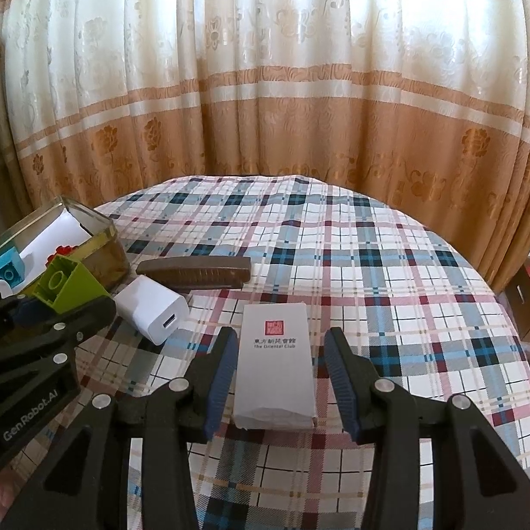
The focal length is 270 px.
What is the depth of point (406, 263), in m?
0.228
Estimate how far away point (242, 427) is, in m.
0.126
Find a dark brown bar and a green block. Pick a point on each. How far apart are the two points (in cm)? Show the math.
Dark brown bar: pixel (178, 272), depth ≈ 20.5 cm
Green block: pixel (65, 286), depth ≈ 10.9 cm
Offset across the image ≈ 3.4 cm
Depth offset = 20.5 − 10.9 = 9.6 cm
Straight-line distance = √(offset across the image² + depth offset²) = √(3.4² + 9.6²) = 10.2 cm
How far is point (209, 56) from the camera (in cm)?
41.4
